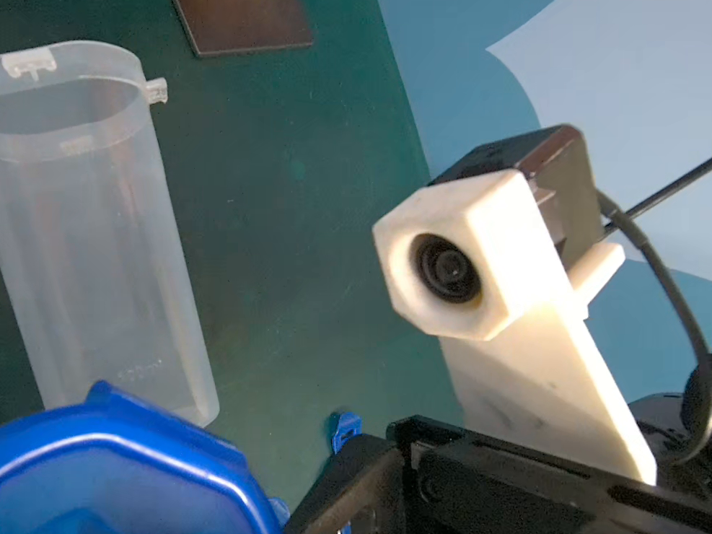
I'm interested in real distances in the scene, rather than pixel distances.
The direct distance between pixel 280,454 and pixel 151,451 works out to 22.2 centimeters.
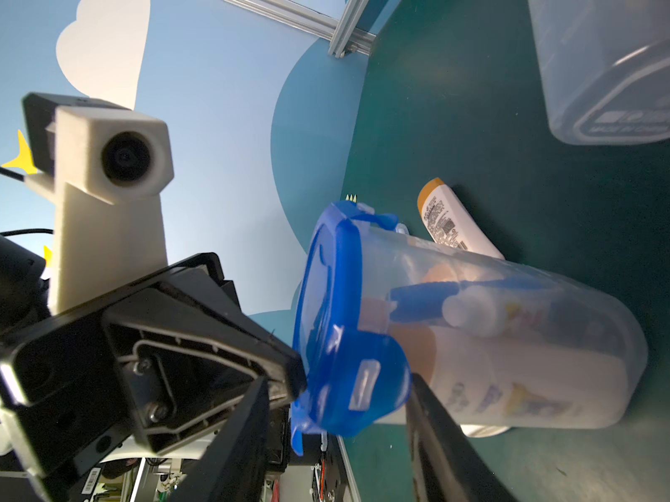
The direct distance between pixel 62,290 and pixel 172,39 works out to 72.0 centimeters.
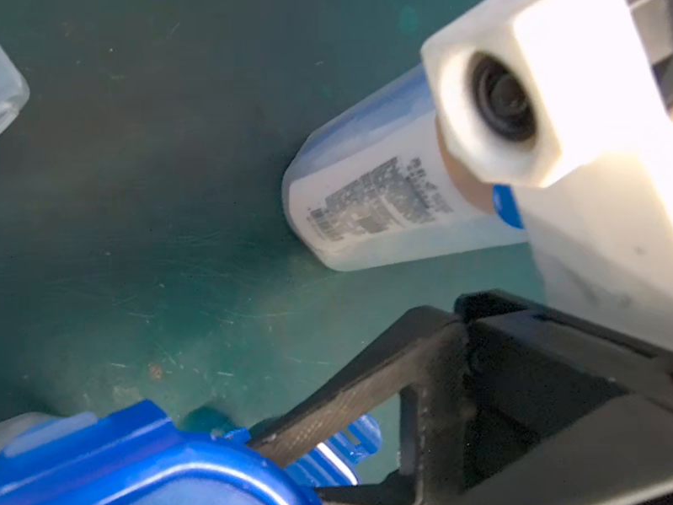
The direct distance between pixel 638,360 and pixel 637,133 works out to 4.9 centimeters.
